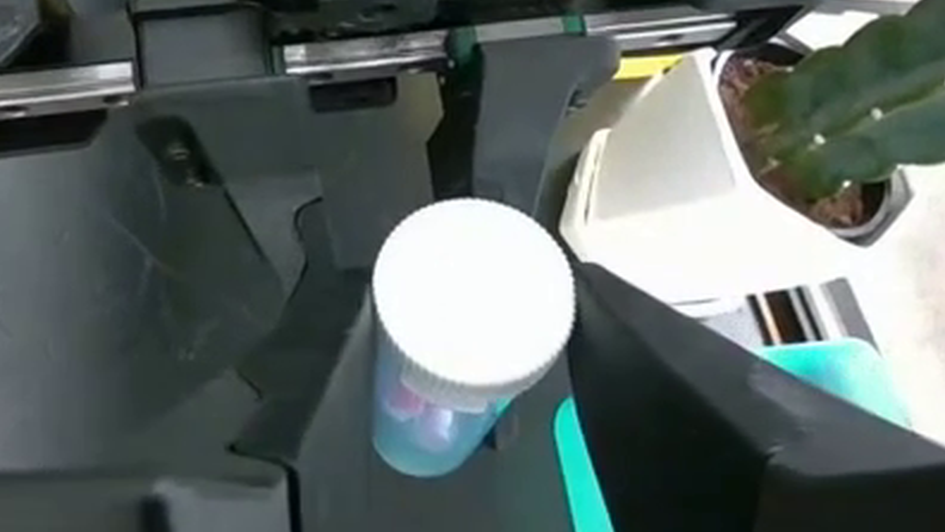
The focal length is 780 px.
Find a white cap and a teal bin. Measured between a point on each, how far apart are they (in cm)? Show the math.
White cap: pixel (471, 270), depth ≈ 10.1 cm
Teal bin: pixel (836, 366), depth ≈ 42.1 cm
Difference across the image ≈ 24.3 cm
Depth difference = 42.1 − 10.1 = 32.0 cm
Distance = √(difference across the image² + depth difference²) = √(24.3² + 32.0²) = 40.2 cm
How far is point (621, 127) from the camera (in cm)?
43.3
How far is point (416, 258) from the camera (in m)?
0.101
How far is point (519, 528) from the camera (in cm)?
37.7
